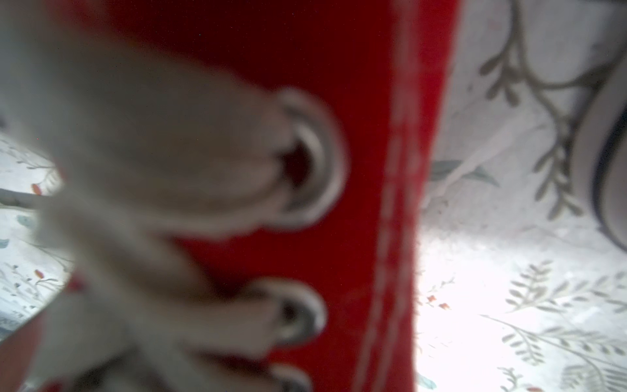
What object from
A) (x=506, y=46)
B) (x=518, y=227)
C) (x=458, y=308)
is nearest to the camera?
(x=506, y=46)

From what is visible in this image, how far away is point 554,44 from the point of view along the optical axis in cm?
4.9

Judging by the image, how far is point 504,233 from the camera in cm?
7.3

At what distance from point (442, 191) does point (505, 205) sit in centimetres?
1.9

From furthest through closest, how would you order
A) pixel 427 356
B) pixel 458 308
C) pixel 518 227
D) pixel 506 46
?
pixel 427 356 > pixel 458 308 > pixel 518 227 > pixel 506 46

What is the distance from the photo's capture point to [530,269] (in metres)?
0.077

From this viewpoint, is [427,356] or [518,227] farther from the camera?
[427,356]

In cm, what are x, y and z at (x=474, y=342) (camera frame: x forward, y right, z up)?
(10.1, 7.9, -6.4)

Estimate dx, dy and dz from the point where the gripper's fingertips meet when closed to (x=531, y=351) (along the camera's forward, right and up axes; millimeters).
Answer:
(1, 99, -15)

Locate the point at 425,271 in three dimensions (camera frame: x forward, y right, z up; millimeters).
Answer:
(87, 48, -29)

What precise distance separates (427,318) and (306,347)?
0.208 ft

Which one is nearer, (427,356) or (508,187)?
(508,187)

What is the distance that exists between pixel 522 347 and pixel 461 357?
0.025 meters

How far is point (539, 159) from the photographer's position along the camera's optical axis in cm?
6.0

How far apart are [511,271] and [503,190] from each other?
0.109 feet

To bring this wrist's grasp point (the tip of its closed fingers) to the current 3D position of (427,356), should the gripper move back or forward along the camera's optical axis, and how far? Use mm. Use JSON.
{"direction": "forward", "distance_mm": 19}

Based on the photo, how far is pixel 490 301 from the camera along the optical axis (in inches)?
3.45

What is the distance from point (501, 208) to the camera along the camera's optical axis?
0.226ft

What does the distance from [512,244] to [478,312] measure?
35 mm

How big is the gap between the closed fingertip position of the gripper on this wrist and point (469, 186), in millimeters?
78

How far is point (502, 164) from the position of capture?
0.205ft

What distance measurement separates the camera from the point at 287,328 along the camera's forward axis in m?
0.071

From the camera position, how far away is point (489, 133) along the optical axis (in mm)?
59

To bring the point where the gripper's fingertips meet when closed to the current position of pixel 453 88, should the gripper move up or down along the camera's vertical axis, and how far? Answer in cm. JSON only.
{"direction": "up", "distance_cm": 7.5}

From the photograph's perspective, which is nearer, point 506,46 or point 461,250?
point 506,46

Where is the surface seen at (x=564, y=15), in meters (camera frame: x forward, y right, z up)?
(0.046, 0.055, 0.035)
